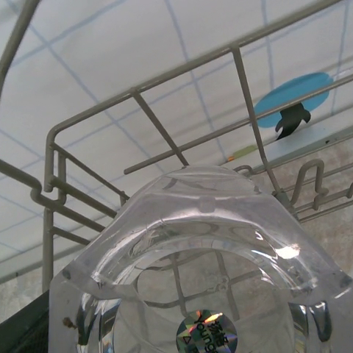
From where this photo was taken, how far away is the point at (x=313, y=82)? 26.8 cm, roughly.
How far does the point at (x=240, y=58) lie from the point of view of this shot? 22.3 cm or so.
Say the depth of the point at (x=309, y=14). It's roughly 20.6 cm from the lens.
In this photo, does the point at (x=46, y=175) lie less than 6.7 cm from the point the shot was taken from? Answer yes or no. No
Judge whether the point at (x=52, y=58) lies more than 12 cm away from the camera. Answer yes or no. Yes
